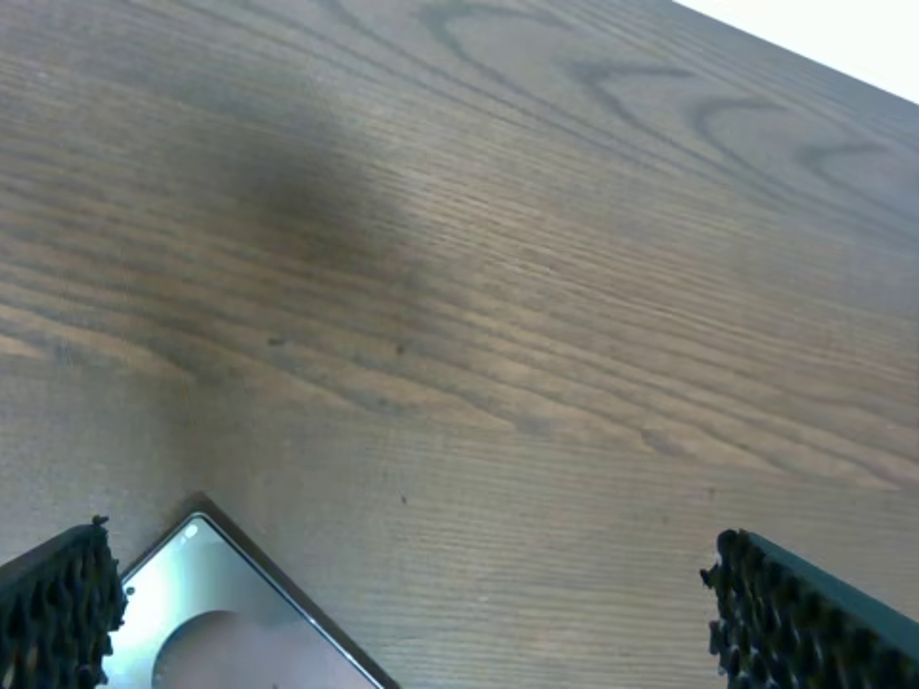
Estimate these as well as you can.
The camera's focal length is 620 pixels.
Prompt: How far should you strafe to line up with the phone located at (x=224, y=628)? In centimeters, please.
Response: Left: 8.4 cm

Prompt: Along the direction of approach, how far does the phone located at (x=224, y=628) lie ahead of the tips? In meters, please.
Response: 0.105 m

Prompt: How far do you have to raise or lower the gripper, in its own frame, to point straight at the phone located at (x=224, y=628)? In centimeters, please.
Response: Down: 14.3 cm

